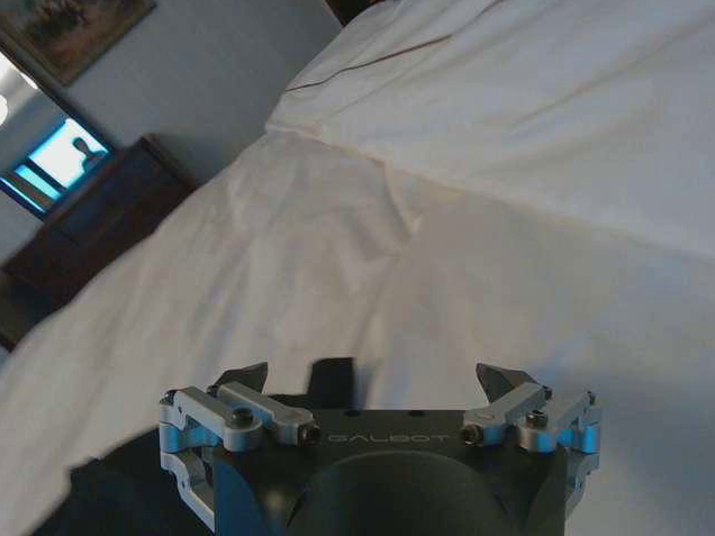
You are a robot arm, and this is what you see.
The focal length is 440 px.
Depth comparison of the spot at (168, 116) and the spot at (43, 328): the farther is the spot at (168, 116).
The distance between the lens and the spot at (216, 235) is three feet.
The spot at (43, 328) lies at a distance from the spot at (107, 74) of about seven feet.
In this image, the depth of the spot at (107, 74) is roughly nine feet.
The distance from the camera to the spot at (80, 180) is ten feet.
From where the picture was taken, the spot at (74, 276) is about nine feet away.
The spot at (284, 126) appears at a camera distance of four feet.
